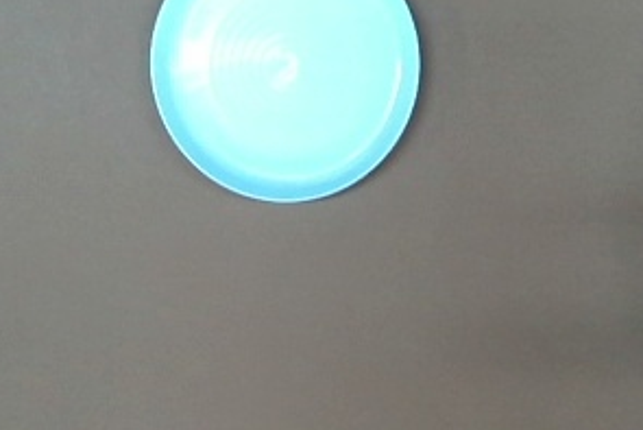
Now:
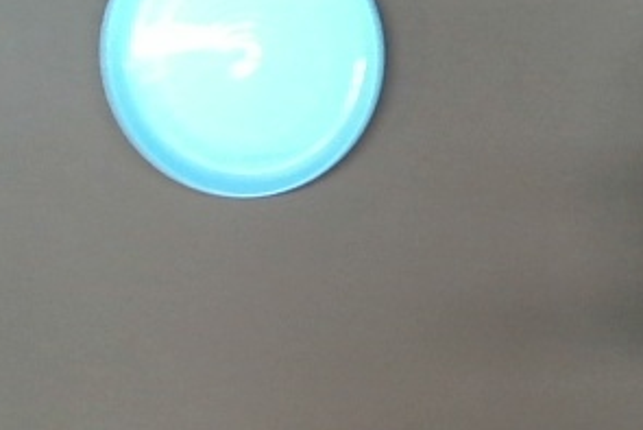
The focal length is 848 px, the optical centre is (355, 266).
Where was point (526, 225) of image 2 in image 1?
[558, 234]
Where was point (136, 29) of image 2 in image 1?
[183, 38]
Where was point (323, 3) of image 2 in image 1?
[364, 15]
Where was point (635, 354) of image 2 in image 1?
out of view
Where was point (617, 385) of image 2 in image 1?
out of view
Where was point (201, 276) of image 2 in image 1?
[239, 278]
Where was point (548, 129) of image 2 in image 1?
[581, 141]
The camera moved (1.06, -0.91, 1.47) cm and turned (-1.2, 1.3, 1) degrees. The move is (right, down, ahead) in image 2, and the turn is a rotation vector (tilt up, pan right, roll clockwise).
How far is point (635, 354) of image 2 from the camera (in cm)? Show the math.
In image 1: out of view, so can't triangulate
Depth ≈ 61.4 cm
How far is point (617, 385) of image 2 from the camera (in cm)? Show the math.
In image 1: out of view, so can't triangulate
Depth ≈ 61.9 cm
